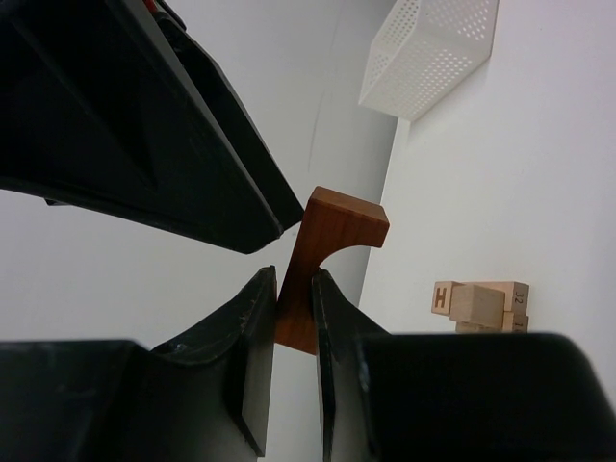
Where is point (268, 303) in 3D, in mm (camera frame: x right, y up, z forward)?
(-13, -22, 113)

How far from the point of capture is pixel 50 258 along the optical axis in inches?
25.81

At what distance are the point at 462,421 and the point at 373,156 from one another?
78.1 centimetres

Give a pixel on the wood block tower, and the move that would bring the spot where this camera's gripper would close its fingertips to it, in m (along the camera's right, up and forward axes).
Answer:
(480, 300), offset (0.142, -0.037, 0.151)

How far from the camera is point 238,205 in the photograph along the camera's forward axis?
10.2 centimetres

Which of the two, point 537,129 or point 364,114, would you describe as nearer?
point 537,129

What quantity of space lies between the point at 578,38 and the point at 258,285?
1.179ft

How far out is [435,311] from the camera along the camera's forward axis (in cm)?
34.5

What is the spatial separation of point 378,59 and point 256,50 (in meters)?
0.27

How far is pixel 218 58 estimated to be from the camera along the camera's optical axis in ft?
2.45

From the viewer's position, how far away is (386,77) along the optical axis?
1.750 feet

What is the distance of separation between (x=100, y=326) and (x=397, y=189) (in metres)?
0.57

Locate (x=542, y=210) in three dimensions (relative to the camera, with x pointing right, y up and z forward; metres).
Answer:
(0.190, 0.017, 0.307)

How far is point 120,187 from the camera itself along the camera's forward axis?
0.10 metres

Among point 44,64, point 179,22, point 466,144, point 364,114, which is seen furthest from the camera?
point 364,114

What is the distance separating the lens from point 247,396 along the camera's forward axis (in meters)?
0.07

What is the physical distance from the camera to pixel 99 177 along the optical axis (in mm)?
100

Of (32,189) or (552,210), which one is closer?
(32,189)
